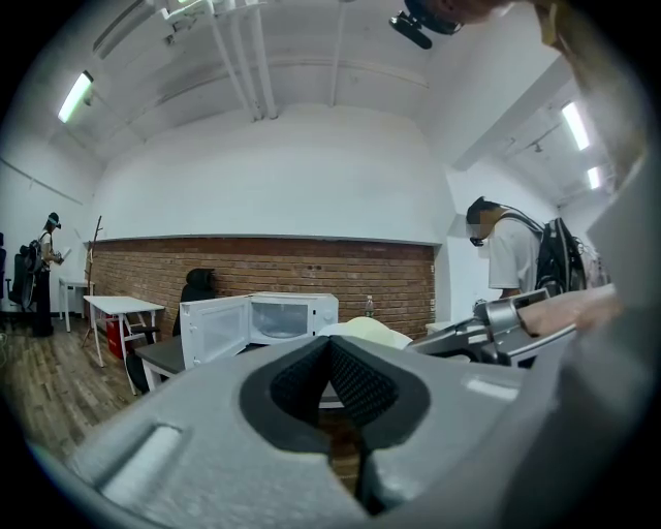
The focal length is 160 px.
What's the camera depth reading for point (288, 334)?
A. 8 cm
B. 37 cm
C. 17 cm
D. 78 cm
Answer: D.
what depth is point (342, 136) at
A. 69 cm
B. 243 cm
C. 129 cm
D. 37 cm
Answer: C.
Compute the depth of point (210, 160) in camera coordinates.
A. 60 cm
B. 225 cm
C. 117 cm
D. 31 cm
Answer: C.
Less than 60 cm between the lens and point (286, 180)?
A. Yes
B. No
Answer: B.
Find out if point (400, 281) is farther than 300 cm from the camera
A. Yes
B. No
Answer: B.
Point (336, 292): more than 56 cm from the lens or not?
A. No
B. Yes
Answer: B.
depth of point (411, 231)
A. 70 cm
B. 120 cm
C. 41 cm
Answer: B.
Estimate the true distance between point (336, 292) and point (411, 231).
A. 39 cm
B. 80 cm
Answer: B.
